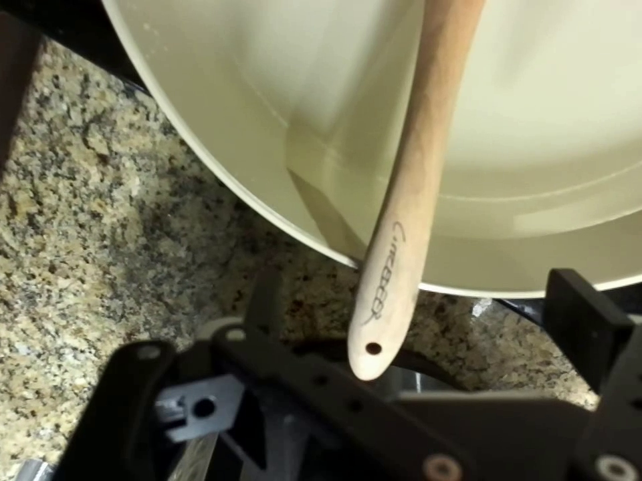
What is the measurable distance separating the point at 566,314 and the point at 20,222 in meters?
0.34

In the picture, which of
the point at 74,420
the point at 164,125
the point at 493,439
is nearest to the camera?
the point at 493,439

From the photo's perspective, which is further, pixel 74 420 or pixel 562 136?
pixel 74 420

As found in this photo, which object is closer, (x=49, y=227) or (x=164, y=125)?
(x=164, y=125)

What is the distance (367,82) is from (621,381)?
149 millimetres

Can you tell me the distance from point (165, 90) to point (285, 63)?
0.06 metres

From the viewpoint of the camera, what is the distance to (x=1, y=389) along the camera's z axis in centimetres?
41.6

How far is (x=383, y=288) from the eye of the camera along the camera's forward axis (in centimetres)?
17.4

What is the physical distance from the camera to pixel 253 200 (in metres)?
0.18

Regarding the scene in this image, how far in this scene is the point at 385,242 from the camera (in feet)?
0.56

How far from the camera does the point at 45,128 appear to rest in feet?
0.99

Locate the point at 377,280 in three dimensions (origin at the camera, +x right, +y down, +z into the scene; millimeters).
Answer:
(20, 14, 173)

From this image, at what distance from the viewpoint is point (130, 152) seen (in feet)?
1.00

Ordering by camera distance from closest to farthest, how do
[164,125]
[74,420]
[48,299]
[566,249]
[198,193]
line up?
1. [566,249]
2. [164,125]
3. [198,193]
4. [48,299]
5. [74,420]

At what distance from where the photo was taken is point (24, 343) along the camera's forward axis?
15.31 inches

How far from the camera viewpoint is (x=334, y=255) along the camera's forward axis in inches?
7.44

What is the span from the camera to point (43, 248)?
34.5 cm

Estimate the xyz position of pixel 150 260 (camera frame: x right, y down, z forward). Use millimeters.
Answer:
(-119, 14, 344)

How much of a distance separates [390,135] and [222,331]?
0.13 m

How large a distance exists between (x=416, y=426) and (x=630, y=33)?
19.2 centimetres

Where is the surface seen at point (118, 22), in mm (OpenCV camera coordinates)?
(-63, -68, 154)

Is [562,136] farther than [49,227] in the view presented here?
No

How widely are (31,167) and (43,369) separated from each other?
179 millimetres
